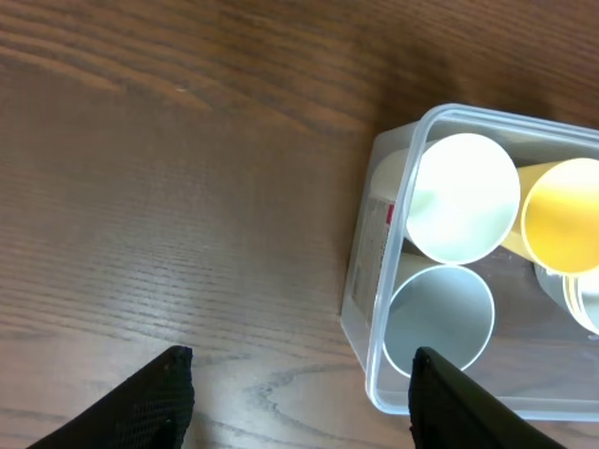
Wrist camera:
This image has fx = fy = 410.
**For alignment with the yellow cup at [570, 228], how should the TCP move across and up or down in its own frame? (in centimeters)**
right by 19, then down by 5

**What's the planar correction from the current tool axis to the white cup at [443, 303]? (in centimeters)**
right by 11, then down by 11

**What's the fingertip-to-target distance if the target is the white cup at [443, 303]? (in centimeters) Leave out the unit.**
22

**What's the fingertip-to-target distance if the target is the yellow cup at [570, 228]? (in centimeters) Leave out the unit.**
27

